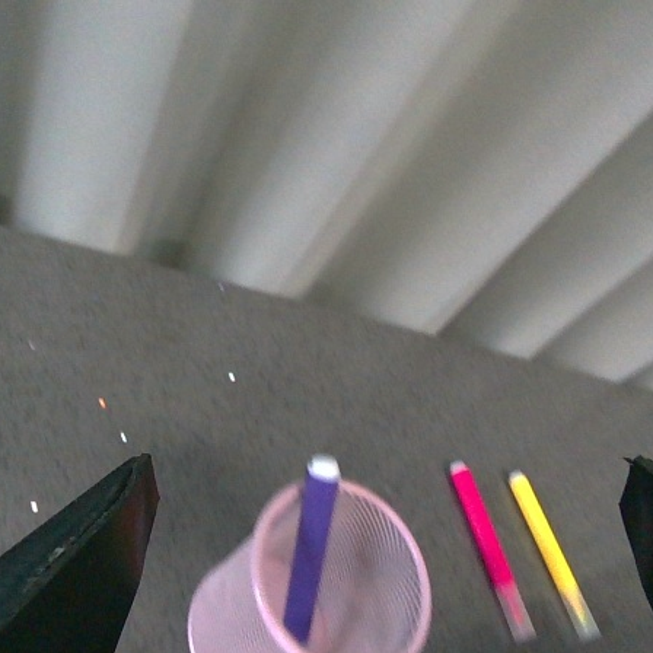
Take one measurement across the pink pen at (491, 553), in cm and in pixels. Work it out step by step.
Real size ≈ 13.6 cm
Endpoints: (455, 463), (526, 640)
Size in pixels = √((526 − 455)² + (640 − 463)²) = 191 px
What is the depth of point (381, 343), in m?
0.54
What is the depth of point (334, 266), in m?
0.53
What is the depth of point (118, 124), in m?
0.36
